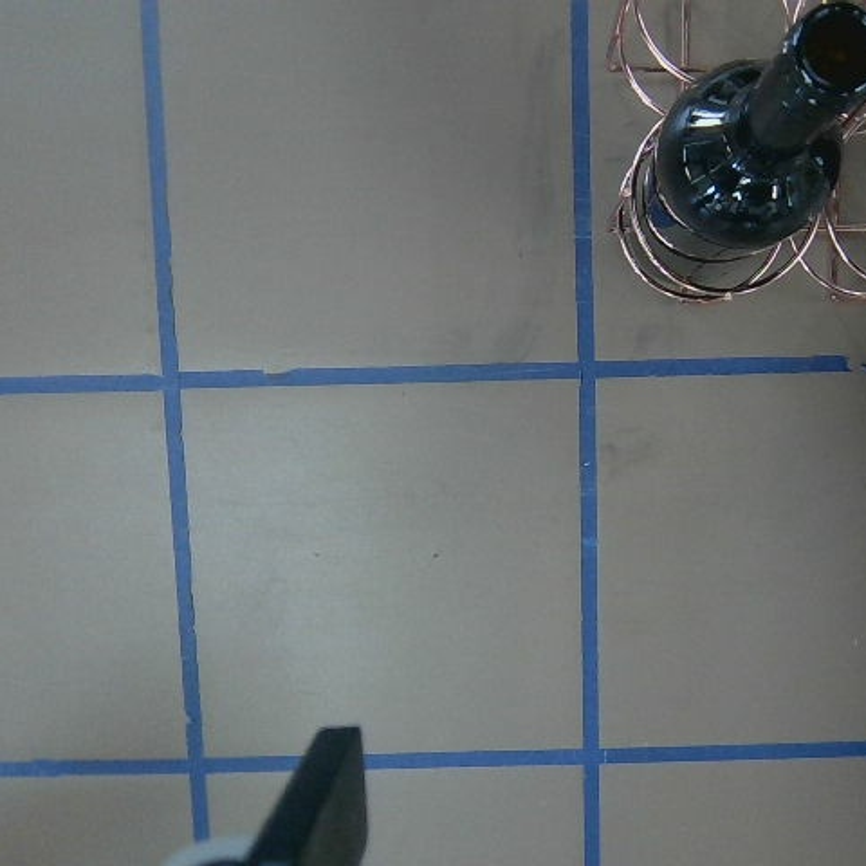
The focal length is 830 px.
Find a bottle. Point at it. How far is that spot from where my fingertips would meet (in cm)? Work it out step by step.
Where the fingertips would meet: at (613, 741), depth ≈ 16.0 cm
Bottle: at (746, 163), depth ≈ 29.6 cm
Ahead = object depth - fingertip depth = 29.6 - 16.0 = 13.6 cm
Right of the fingertips ≈ 5.6 cm
Down from the fingertips ≈ -15.4 cm
Total distance = sqrt(ahead^2 + right^2 + down^2) = sqrt(13.6^2 + 5.6^2 + (-15.4)^2) = 21.3 cm
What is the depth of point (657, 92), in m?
0.47
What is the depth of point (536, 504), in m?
0.50
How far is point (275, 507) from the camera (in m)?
0.50
